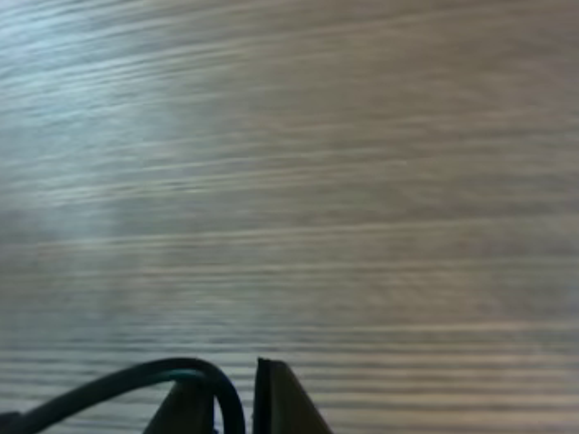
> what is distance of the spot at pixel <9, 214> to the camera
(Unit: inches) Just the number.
8.0
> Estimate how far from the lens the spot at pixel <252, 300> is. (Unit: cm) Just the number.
19.2
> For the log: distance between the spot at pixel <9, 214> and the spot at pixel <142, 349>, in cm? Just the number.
7.5
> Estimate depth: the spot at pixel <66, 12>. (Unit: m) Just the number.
0.180
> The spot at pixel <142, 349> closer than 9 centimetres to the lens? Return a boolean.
false
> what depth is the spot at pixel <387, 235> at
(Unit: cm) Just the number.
17.8
